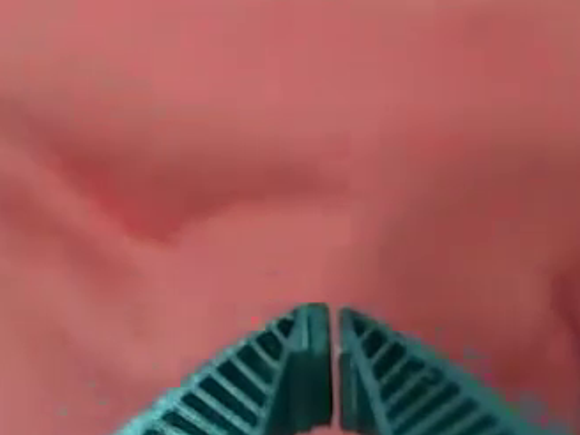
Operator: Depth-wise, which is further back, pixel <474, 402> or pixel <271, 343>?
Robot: Pixel <271, 343>.
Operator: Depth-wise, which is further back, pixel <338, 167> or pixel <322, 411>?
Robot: Pixel <338, 167>.
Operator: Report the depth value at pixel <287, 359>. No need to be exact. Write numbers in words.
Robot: Twelve centimetres.
